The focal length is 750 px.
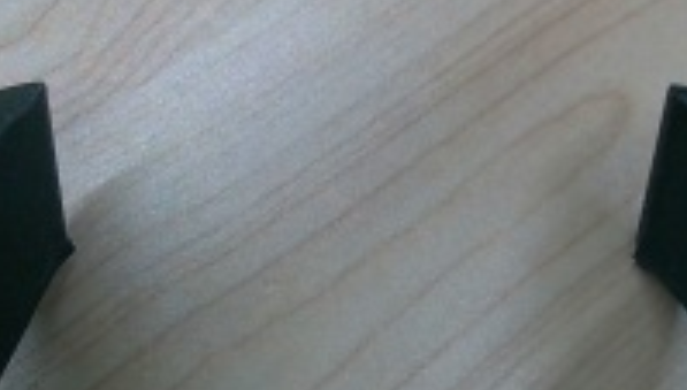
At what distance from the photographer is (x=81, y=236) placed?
0.100 m

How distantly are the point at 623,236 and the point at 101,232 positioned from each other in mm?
71

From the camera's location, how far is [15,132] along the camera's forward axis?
7.6 cm

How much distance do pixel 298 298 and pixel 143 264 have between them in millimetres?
21

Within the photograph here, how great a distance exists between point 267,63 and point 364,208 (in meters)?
0.027

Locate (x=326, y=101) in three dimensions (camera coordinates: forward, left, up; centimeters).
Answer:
(10.9, 0.3, 1.4)

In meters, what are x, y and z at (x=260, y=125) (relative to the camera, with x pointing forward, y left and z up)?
(0.106, 0.012, 0.010)

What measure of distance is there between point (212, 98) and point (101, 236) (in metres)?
0.025

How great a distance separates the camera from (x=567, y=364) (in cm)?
9.8

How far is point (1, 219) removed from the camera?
73 millimetres

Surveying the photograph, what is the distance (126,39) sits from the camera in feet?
0.363

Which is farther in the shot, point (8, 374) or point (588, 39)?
point (588, 39)

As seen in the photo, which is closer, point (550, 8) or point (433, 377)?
point (433, 377)

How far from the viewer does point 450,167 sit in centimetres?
10.6

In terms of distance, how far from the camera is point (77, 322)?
0.096 metres

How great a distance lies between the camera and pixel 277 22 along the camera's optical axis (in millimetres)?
113

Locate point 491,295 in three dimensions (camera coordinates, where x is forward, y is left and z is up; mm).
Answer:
(100, -19, -13)

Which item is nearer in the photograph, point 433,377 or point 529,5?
point 433,377

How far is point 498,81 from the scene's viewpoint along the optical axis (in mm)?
111

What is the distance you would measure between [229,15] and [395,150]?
3.3 cm
